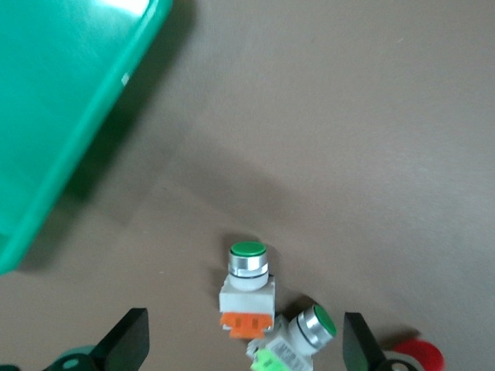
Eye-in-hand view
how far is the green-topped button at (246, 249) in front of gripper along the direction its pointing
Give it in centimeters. 7.0
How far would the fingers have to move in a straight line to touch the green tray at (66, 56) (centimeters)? 21.5
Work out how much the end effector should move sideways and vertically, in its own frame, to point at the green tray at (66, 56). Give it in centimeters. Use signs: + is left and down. [+12.6, -15.8]
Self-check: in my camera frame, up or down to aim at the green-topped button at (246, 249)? up
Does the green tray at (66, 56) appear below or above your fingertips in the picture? above
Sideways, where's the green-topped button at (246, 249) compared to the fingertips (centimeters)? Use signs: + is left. +0.5
